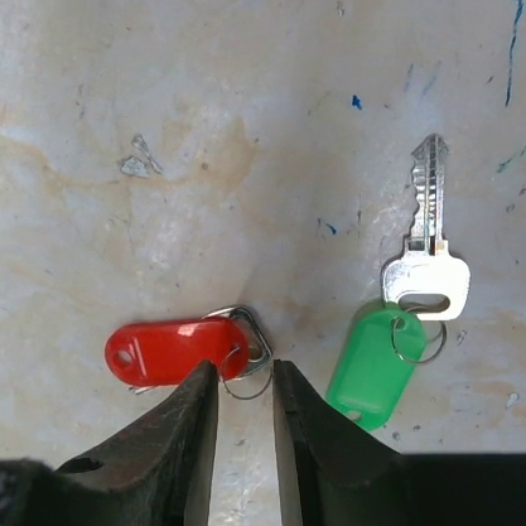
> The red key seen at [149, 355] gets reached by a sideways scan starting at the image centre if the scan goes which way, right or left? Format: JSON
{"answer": "left"}
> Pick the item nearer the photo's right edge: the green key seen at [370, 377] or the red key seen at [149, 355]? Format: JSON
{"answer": "the green key"}
